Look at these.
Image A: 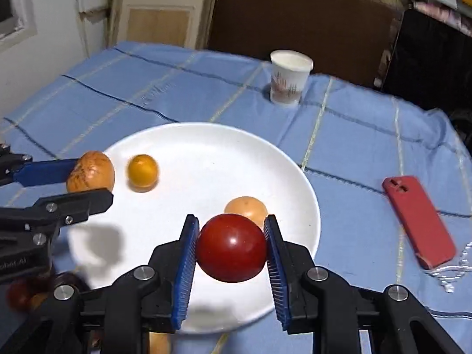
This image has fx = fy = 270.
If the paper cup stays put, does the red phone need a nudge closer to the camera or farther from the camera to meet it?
farther
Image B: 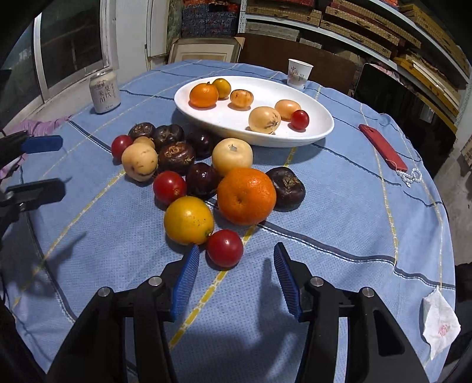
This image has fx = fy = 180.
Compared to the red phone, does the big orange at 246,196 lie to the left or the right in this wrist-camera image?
left
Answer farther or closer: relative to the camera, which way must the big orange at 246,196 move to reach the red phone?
farther
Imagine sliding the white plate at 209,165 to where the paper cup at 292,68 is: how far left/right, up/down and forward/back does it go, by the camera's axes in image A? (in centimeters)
12.5 right, 15.1 up, 7.0 forward
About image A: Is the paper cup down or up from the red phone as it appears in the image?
up
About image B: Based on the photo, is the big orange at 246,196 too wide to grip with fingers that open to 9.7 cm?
No
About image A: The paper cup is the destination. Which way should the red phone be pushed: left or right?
left
